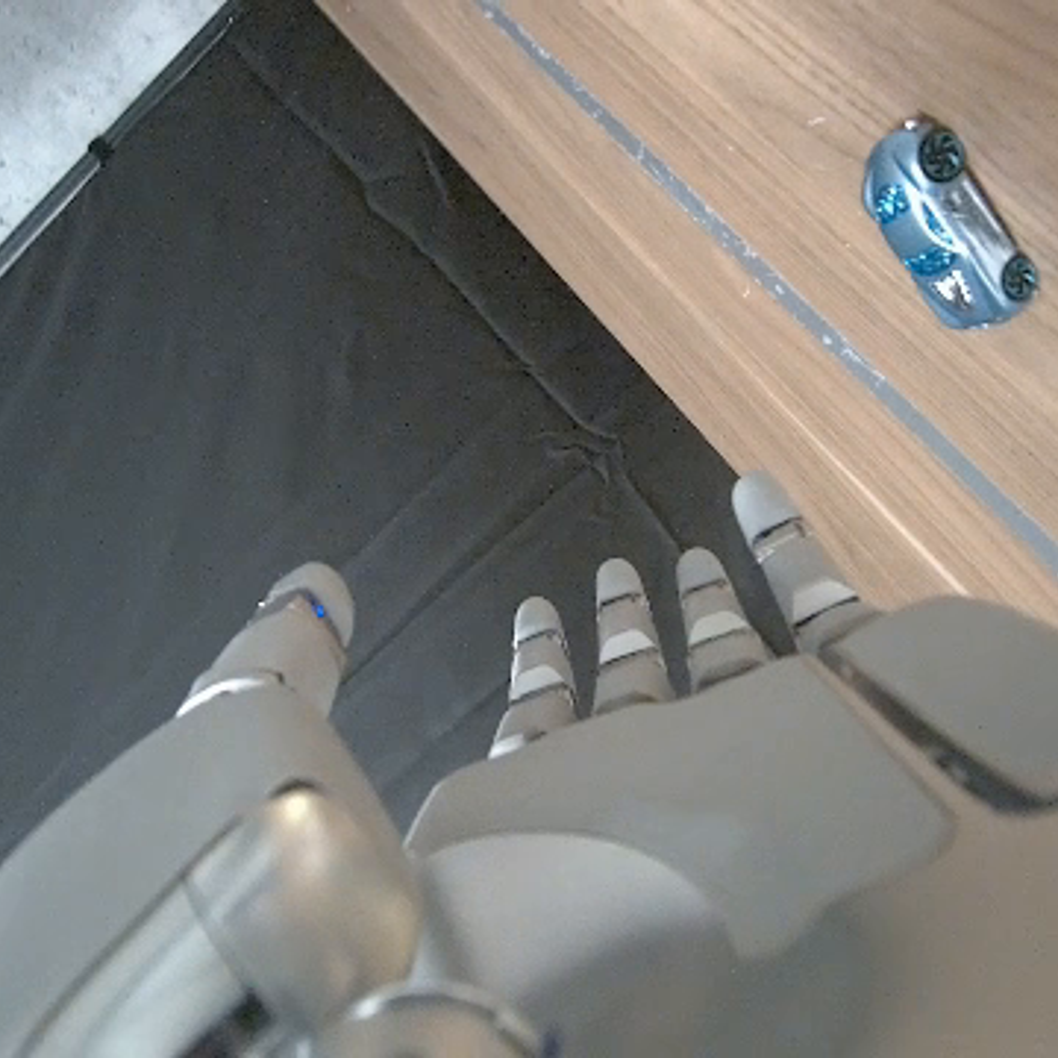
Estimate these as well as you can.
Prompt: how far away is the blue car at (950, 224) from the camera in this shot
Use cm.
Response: around 21.9 centimetres

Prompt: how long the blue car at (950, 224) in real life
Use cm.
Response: around 7.1 centimetres

